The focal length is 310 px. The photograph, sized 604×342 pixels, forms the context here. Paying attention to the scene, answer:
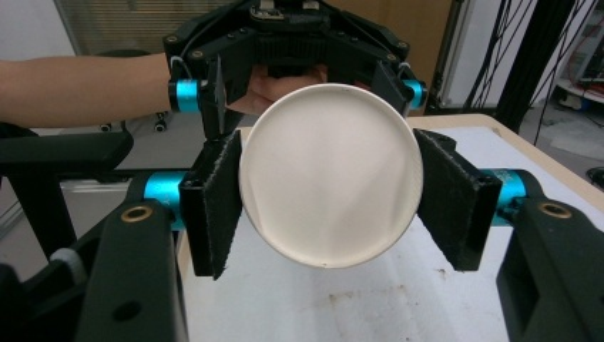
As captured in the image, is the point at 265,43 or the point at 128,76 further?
the point at 128,76

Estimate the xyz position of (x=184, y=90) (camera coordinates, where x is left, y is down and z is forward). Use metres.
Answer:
(0.052, -0.035, 0.137)

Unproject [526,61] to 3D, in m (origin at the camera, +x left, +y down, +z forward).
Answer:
(-0.852, -0.412, 1.166)

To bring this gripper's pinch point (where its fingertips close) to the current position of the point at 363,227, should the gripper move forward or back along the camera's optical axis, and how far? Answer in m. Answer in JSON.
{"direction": "back", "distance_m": 0.022}

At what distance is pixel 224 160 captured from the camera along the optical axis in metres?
0.084

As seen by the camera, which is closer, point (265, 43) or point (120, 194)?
point (265, 43)

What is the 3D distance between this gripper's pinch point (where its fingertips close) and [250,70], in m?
0.107

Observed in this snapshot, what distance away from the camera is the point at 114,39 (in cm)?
225.6

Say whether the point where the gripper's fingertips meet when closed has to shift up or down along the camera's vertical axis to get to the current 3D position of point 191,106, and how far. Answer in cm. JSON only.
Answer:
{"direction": "up", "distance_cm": 3.5}

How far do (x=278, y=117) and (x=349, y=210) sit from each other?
3.4 cm

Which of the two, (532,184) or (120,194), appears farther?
(120,194)

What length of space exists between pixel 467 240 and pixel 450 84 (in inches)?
82.93

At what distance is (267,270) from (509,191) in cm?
27.5

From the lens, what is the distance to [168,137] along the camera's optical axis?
72.01 inches

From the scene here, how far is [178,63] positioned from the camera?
0.507ft

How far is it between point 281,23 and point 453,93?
2057 mm

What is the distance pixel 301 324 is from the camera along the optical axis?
0.270 metres

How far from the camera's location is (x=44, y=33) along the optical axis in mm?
2036

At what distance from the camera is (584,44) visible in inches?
86.59

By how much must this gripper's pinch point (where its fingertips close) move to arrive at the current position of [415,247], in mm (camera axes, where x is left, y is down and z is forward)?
(-116, 78, 228)

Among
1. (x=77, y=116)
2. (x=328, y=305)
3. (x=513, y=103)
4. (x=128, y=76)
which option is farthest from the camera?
(x=513, y=103)

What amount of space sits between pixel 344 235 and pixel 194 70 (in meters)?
0.112

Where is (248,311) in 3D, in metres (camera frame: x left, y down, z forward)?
(0.048, 0.128, 0.280)

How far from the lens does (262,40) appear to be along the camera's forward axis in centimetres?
18.0

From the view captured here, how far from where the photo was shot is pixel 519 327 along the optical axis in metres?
0.063

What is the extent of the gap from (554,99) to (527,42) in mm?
1656

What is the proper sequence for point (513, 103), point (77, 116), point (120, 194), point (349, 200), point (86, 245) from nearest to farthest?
point (86, 245)
point (349, 200)
point (77, 116)
point (513, 103)
point (120, 194)
